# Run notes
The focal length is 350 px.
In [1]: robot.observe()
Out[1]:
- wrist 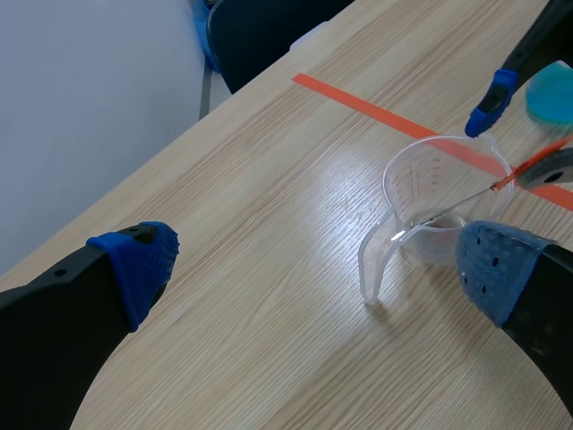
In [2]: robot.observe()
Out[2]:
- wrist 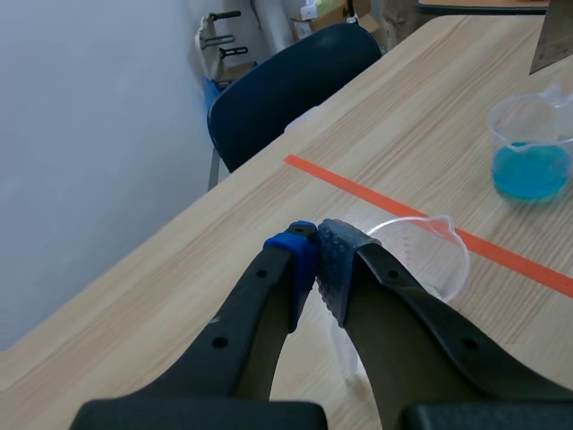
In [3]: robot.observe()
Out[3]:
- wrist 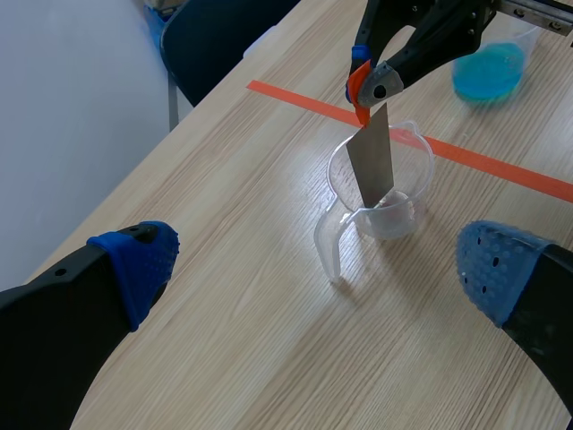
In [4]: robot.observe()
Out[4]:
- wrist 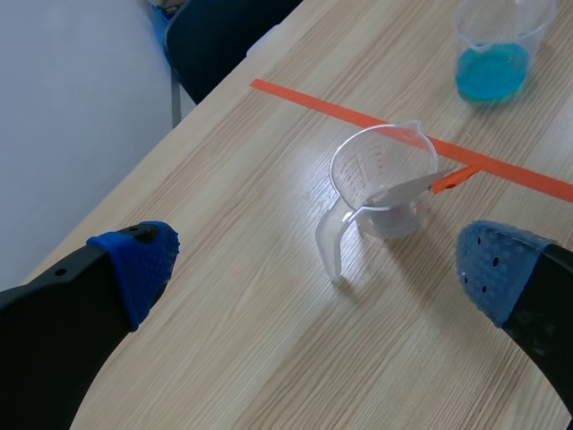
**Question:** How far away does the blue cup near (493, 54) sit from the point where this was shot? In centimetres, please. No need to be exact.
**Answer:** 36

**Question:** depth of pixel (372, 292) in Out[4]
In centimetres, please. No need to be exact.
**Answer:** 34

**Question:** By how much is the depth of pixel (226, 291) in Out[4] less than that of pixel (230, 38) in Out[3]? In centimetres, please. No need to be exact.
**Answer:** 28

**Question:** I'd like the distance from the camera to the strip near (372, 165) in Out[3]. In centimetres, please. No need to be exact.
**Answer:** 30

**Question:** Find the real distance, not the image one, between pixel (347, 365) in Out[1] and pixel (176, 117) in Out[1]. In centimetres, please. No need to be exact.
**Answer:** 130

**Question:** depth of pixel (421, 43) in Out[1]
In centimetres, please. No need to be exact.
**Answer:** 50

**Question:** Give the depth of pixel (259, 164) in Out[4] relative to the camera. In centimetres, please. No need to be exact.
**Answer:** 48

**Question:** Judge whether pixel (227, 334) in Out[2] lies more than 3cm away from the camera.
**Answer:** yes

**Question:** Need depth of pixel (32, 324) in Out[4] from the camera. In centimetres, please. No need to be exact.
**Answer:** 6

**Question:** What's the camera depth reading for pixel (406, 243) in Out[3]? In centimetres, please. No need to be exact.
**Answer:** 36

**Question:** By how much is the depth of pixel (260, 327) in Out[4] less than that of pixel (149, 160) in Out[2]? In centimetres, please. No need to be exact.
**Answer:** 89

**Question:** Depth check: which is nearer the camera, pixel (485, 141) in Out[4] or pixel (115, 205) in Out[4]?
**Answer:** pixel (485, 141) in Out[4]

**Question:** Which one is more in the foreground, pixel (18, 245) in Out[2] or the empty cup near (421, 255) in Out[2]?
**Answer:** empty cup near (421, 255) in Out[2]

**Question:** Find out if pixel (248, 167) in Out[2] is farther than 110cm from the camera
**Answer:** no

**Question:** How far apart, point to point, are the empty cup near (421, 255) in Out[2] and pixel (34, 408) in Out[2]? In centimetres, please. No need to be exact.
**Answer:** 47

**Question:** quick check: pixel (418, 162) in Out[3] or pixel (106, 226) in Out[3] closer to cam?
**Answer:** pixel (418, 162) in Out[3]

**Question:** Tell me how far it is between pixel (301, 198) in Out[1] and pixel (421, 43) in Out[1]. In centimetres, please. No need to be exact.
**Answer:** 31

